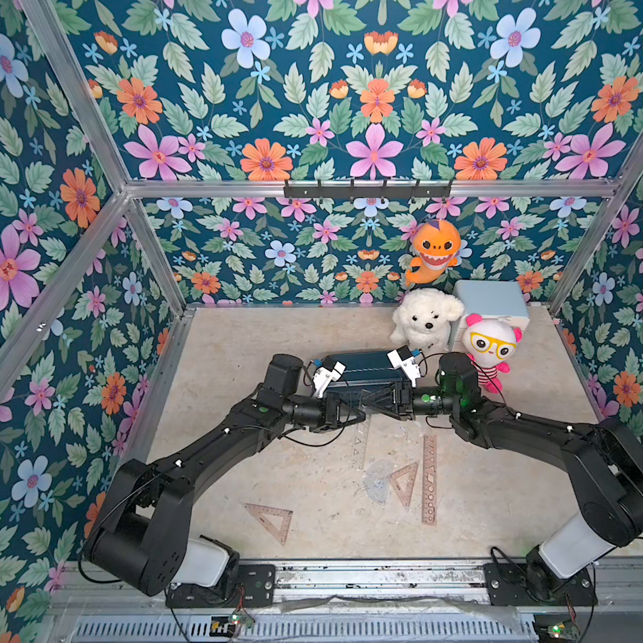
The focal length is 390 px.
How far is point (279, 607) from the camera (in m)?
0.726
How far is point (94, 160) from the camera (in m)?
0.872
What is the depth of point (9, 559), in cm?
66.2
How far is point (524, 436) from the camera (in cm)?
58.8
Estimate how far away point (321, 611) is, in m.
0.729
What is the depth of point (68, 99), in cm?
78.5
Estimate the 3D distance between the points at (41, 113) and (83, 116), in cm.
10.2
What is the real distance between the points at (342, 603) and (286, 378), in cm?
44.0
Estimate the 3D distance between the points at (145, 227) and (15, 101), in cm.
37.7
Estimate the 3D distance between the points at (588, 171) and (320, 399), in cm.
83.2
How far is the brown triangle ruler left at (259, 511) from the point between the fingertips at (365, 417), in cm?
31.3
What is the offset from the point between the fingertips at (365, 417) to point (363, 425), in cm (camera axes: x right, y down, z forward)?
-0.5, 1.6, 0.0
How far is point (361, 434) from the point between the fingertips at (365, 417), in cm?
3.5
